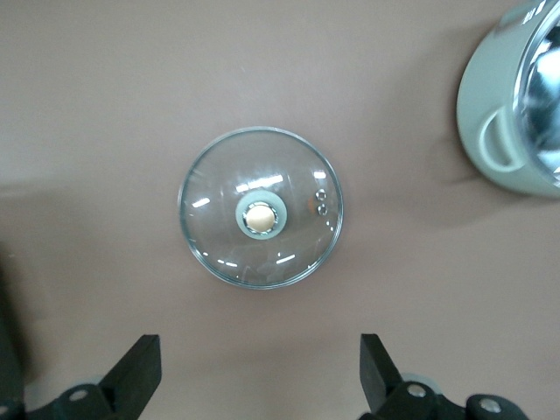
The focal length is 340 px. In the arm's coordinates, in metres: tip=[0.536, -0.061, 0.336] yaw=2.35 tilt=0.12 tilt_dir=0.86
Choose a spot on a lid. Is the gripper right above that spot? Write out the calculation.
Lid: pixel (260, 218)
Going straight down, the gripper lands at: (272, 213)
Error right in the image: about -0.017 m
Error up in the image: about -0.006 m
Image right, in the arm's axes = (cos(yaw), sin(yaw)) = (cos(2.35), sin(2.35)) = (-0.703, 0.711)
Image up, in the arm's axes = (-sin(yaw), cos(yaw)) = (-0.711, -0.703)
Move = error right * image right + error up * image up = -0.017 * (-0.703, 0.711) + (-0.006) * (-0.711, -0.703) = (0.016, -0.008) m
Target = tip + move = (0.536, -0.061) + (0.016, -0.008) = (0.552, -0.069) m
Length of the move = sqrt(0.016^2 + (-0.008)^2) = 0.018 m
Lined up (within 0.02 m)? 0.018 < 0.02, so yes
